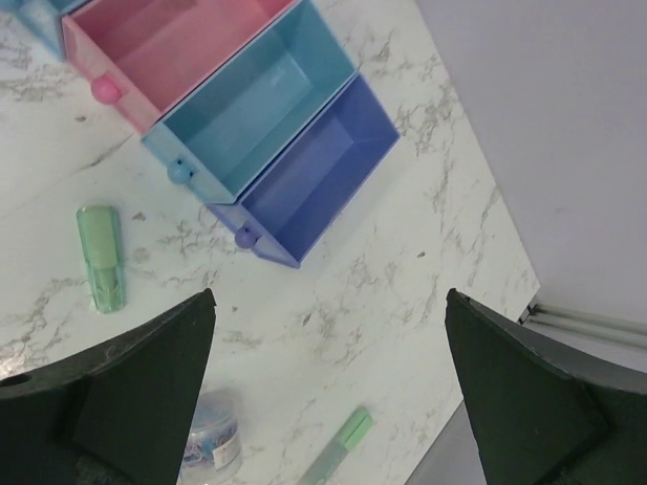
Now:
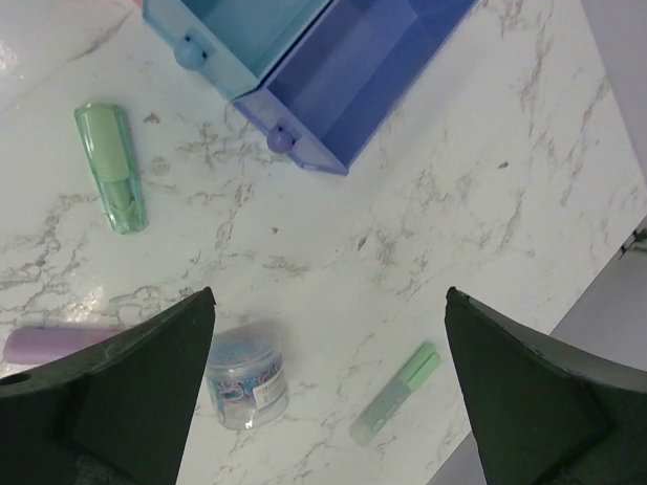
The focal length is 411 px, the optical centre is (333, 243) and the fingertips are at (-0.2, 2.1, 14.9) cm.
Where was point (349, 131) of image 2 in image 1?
[299, 230]
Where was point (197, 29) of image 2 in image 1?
[186, 155]
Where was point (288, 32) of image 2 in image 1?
[255, 159]
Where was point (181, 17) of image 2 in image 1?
[174, 145]
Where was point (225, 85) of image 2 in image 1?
[203, 194]
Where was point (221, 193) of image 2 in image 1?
[191, 278]
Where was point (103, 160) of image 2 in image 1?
[95, 251]
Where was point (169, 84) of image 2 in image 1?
[155, 190]
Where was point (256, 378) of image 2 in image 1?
[214, 441]
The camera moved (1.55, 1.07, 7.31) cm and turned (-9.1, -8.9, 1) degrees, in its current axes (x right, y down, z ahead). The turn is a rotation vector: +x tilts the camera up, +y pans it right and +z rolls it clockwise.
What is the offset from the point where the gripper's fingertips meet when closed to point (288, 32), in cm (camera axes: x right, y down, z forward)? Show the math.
Match in image 1: (255, 159)
Lens distortion: small
Corrected for the turn = (255, 159) rotated by (9.1, 8.9, -1) degrees = (316, 91)
Shift in y = 91 − 32 = 59 px
Pixels from centre = 91 − 243 = -152 px
Depth = (focal length × move down − pixels from centre × move ahead) ÷ shift = (411 × 1.07 − (-152) × 7.31) ÷ 59 = (439.77 − (-1111.12)) ÷ 59 = 1550.89 ÷ 59 = 26.3 cm
Right of the camera = (x − centre x) × depth ÷ focal length = (288 − 333) × 26.3 ÷ 411 = -2.9 cm
Down from the camera = (y − centre y) × depth ÷ focal length = (32 − 243) × 26.3 ÷ 411 = -13.5 cm
Offset = (right, down, depth) − fingertips = (-2.9, -13.5, 26.3) − (-0.2, 2.1, 14.9) = (-2.7, -15.6, 11.4) cm
Between the fingers? no
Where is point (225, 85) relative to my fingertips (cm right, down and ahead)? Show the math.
Match in image 1: (203, 194)
Lens distortion: small
Corrected for the turn = (203, 194) rotated by (9.1, 8.9, -1) degrees = (266, 131)
Shift in y = 131 − 85 = 46 px
Pixels from centre = 131 − 243 = -112 px
Depth = (focal length × move down − pixels from centre × move ahead) ÷ shift = (411 × 1.07 − (-112) × 7.31) ÷ 46 = (439.77 − (-818.72)) ÷ 46 = 1258.49 ÷ 46 = 27.4 cm
Right of the camera ≈ -7.2 cm
Down from the camera ≈ -10.7 cm
Offset = (right, down, depth) − fingertips = (-7.2, -10.7, 27.4) − (-0.2, 2.1, 14.9) = (-7.0, -12.8, 12.5) cm
Between the fingers? no
